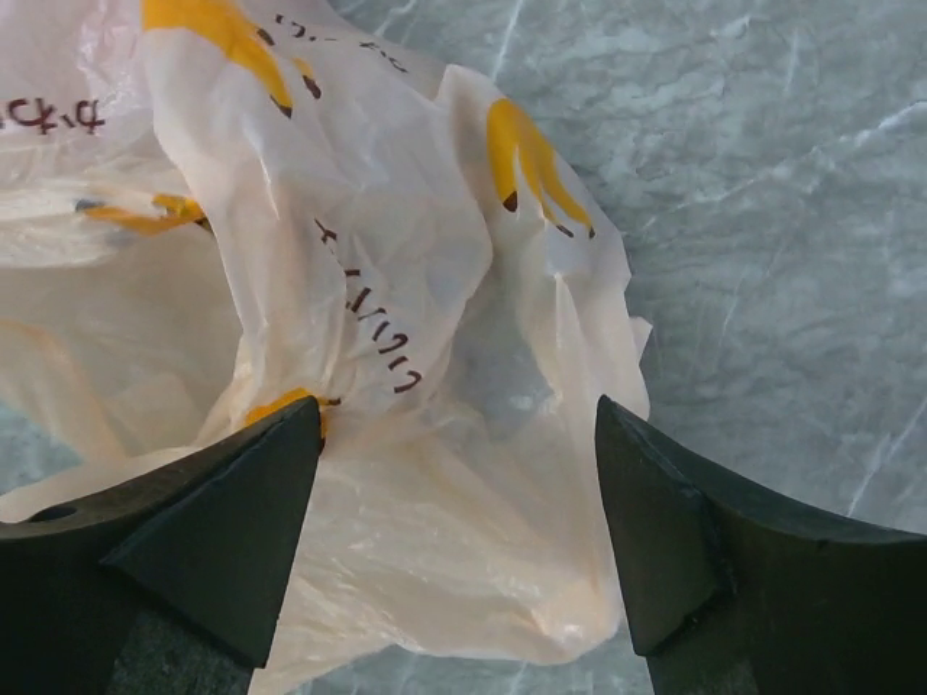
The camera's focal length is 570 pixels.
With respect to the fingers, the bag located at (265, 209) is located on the left.
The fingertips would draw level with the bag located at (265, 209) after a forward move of 0.03 m.
